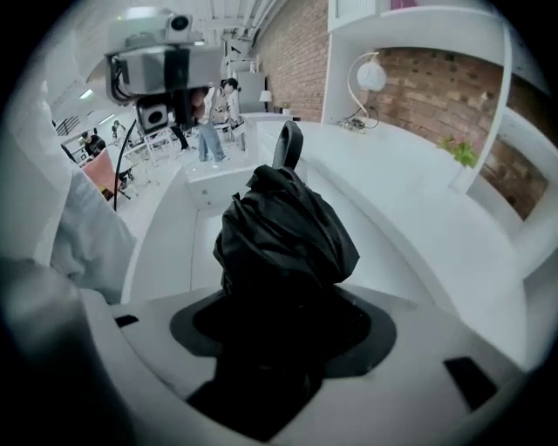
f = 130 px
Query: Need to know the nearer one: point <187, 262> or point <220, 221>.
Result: Pretty sure it's point <187, 262>.
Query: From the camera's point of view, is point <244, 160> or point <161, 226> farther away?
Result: That's point <244, 160>.
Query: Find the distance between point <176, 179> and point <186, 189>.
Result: Roughly 5.2 centimetres.
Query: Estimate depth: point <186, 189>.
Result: I'd say 27.7 centimetres.
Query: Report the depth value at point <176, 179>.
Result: Somewhere near 22.7 centimetres.
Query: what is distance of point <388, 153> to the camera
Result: Roughly 29.1 centimetres.
